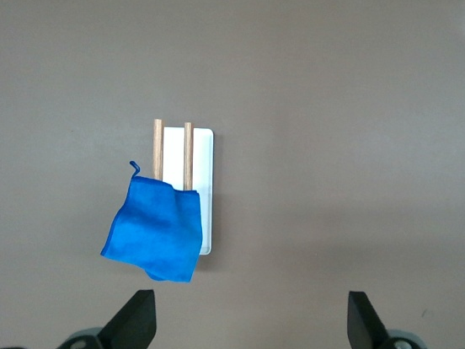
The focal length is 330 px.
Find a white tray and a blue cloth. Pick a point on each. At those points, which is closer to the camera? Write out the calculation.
White tray: at (173, 136), depth ≈ 61.5 cm
Blue cloth: at (156, 229), depth ≈ 47.0 cm
Depths: 47.0 < 61.5
Closer: blue cloth
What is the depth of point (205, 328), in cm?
64.8
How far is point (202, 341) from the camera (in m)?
0.649
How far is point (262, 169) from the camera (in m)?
0.640
